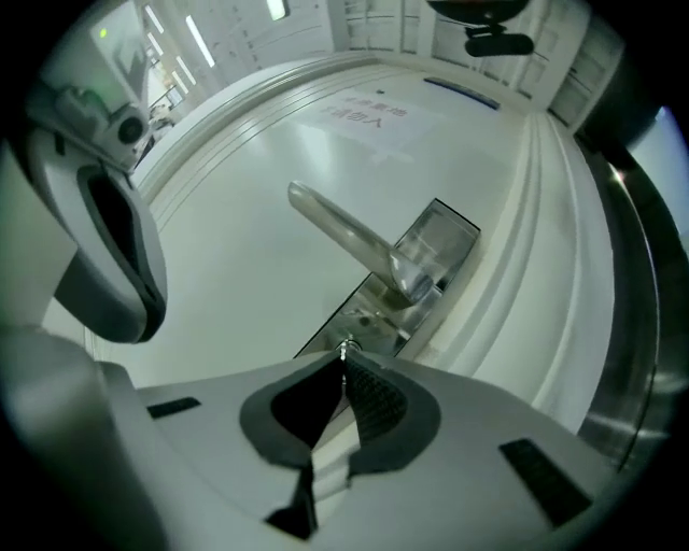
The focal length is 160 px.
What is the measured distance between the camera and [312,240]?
7.25 inches

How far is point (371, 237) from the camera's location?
0.11 metres

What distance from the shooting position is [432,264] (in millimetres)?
152

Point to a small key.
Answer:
[345,347]

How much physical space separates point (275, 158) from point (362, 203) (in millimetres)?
203

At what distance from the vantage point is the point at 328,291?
0.538ft

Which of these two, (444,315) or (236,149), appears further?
(236,149)

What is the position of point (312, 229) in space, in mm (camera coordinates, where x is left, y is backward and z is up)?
(38, -188, 52)

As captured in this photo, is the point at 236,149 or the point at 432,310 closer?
the point at 432,310

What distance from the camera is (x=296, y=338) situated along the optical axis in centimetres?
15.3

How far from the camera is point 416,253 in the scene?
0.519ft

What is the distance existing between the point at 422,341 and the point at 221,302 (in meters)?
0.23

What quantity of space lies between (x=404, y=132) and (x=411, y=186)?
0.15 metres

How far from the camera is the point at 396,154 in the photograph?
0.21m

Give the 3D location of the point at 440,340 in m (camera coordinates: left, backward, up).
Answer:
(-0.081, -0.120, -0.057)

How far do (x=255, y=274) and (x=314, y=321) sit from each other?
0.306 feet

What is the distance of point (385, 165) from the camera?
0.21 metres

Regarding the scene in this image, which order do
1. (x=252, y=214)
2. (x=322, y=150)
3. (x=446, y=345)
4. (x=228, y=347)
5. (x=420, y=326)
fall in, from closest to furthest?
(x=446, y=345) < (x=420, y=326) < (x=228, y=347) < (x=252, y=214) < (x=322, y=150)
